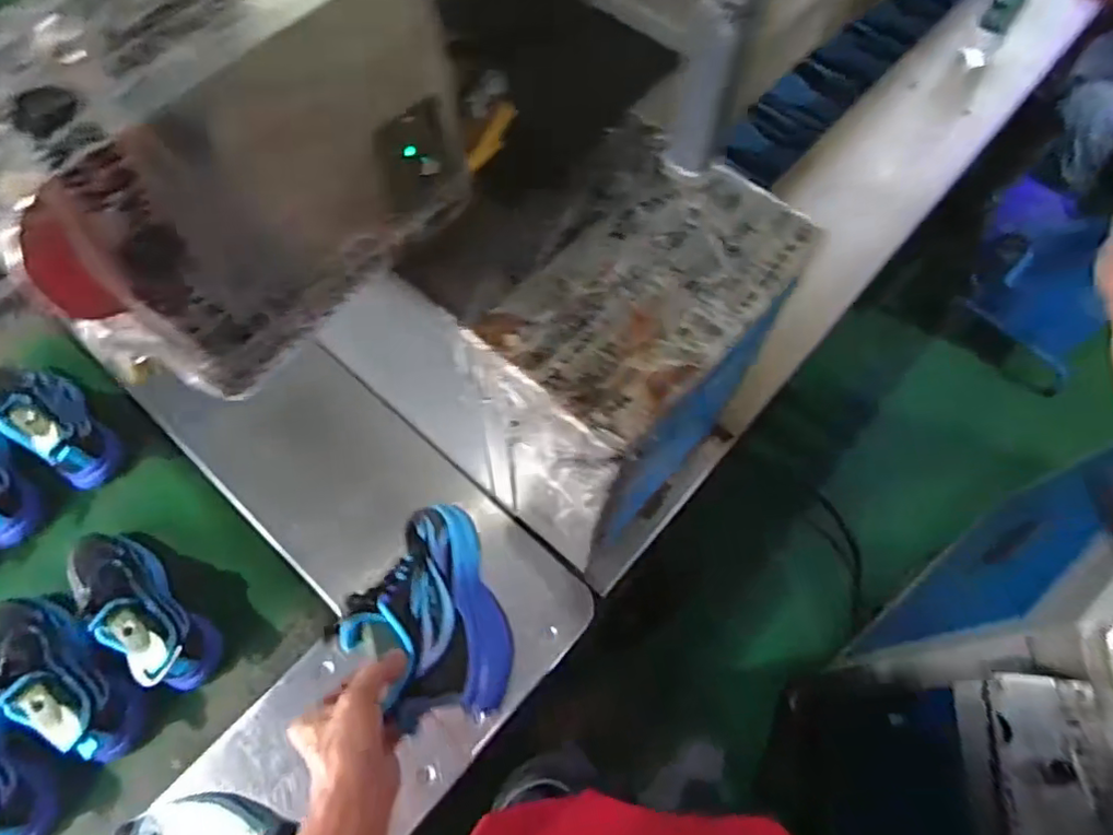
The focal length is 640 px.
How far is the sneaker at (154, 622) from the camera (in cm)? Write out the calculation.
Edge pixels: (79, 540), (199, 687)
Real size across the view ≈ 23.2 cm
Apparent size = √((199 - 79)² + (687 - 540)²) = 190 px
Depth = focal length · real size / apparent size = 640 · 23.2 / 190 = 78.1 cm
